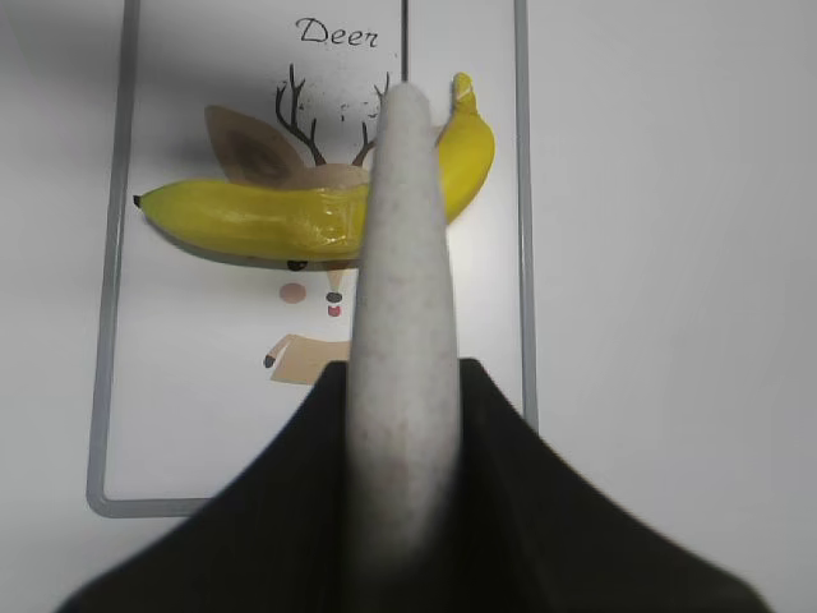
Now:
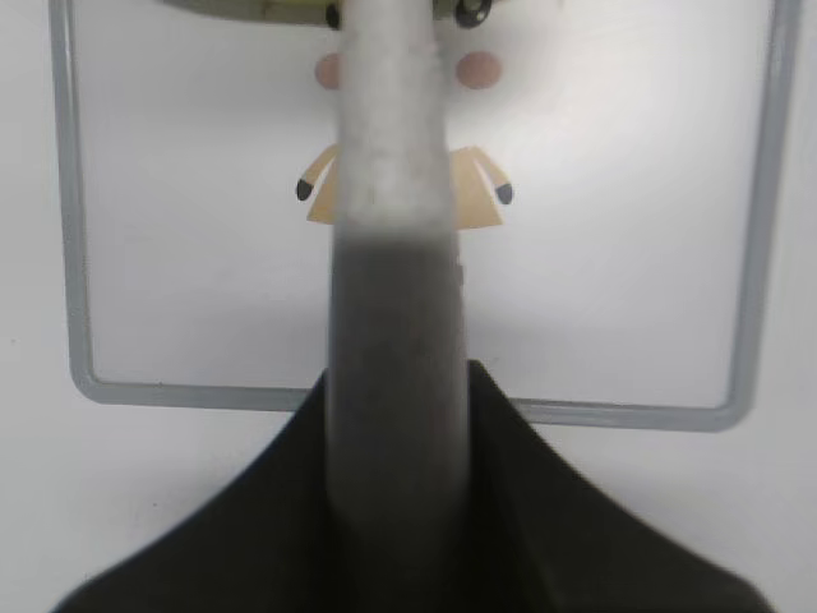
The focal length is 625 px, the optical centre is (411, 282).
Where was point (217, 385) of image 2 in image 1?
[200, 496]
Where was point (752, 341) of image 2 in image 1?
hidden
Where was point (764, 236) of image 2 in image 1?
[527, 384]
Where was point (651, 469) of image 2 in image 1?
hidden
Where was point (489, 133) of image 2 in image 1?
hidden
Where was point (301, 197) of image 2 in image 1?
[267, 365]
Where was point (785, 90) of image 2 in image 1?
[529, 308]
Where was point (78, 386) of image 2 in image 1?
[90, 504]
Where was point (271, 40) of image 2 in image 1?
[253, 274]
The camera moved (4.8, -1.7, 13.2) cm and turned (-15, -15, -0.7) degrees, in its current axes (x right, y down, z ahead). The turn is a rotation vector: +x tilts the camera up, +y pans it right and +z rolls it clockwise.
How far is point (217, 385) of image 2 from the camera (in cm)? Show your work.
In image 1: (200, 496)
Lens distortion: small
With the camera's turn undone = (200, 496) rotated by (15, 15, 0.7) degrees = (376, 316)
Disparity in x = 376 - 217 = 159 px
Pixels from centre = 376 - 411 = -35 px
Depth = (focal length * move right - pixels from centre * move ahead) / disparity = (625 * 4.8 - (-35) * 13.2) / 159 = (3000 - (-462)) / 159 = 3462 / 159 = 21.8 cm
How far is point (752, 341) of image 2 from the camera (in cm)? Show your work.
In image 1: hidden, so can't triangulate
Estimated depth: about 18.9 cm
